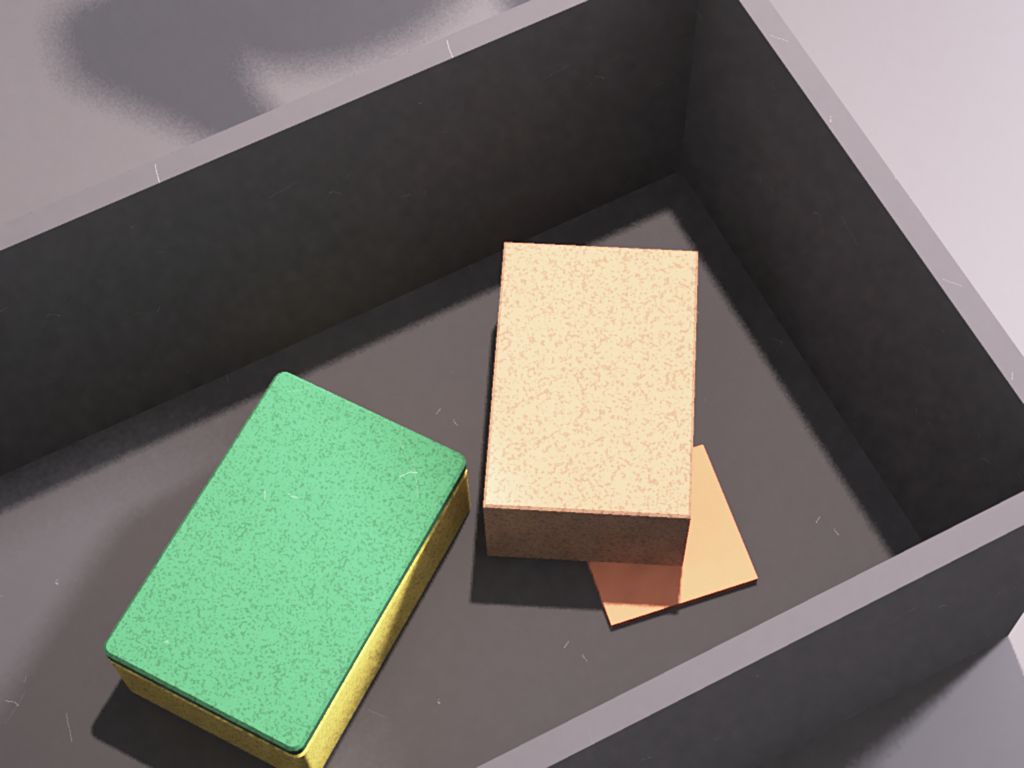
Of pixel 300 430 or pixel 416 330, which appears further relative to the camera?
pixel 416 330

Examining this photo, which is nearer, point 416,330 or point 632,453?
point 632,453

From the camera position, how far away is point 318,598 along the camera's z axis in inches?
21.45

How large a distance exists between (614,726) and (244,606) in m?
0.143

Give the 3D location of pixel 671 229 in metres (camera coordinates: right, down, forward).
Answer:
(0.054, -0.053, 0.641)

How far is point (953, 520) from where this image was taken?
0.557m

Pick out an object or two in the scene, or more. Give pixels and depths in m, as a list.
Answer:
- box (592, 405): 0.563 m

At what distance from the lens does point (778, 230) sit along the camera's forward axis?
58.8cm

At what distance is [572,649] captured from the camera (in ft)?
1.887

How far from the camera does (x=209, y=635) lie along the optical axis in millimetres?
541

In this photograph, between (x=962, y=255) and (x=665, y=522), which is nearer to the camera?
(x=665, y=522)

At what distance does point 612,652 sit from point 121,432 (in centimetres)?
17.5

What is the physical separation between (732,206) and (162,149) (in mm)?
202

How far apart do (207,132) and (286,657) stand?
21.5 centimetres

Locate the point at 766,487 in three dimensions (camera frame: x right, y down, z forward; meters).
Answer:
(0.081, 0.033, 0.598)

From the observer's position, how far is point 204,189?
1.730ft

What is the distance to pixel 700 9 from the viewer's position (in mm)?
569

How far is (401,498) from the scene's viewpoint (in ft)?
1.832
